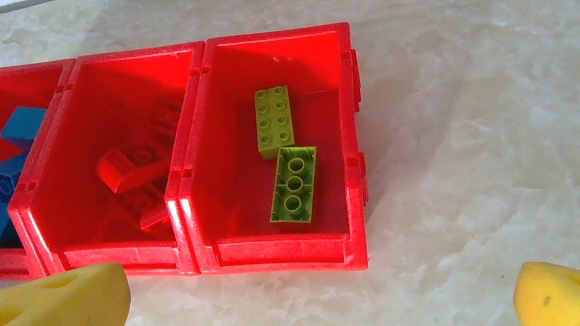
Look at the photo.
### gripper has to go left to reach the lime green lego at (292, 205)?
yep

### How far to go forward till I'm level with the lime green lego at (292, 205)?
approx. 185 mm

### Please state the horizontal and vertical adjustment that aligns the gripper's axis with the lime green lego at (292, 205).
left: 21 mm, down: 112 mm

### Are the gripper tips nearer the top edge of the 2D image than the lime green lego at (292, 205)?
nope

